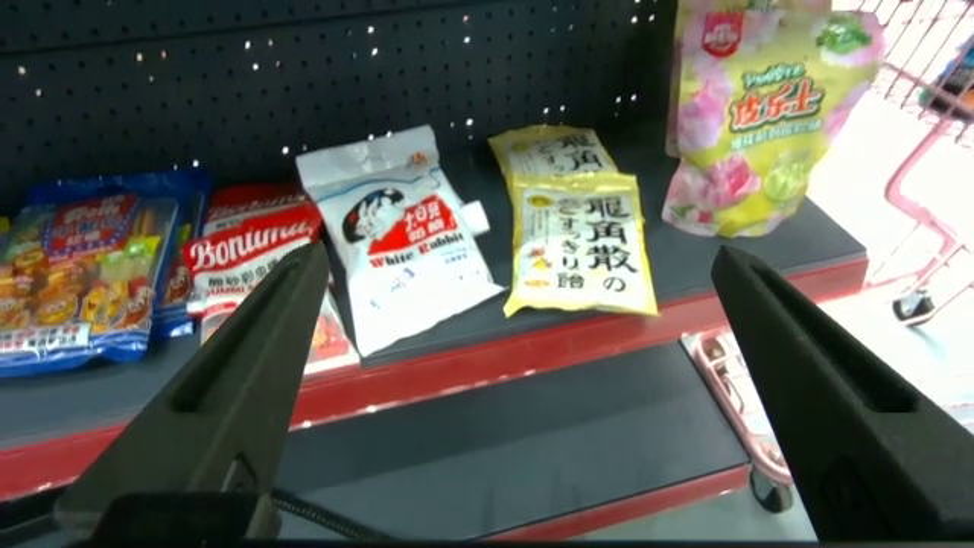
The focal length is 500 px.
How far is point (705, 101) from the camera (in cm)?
43.3
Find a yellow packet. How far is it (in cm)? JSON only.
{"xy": [580, 241], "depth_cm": 47.2}
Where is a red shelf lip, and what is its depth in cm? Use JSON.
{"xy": [350, 393], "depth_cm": 41.2}
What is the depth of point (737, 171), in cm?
46.5
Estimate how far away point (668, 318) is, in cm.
46.0
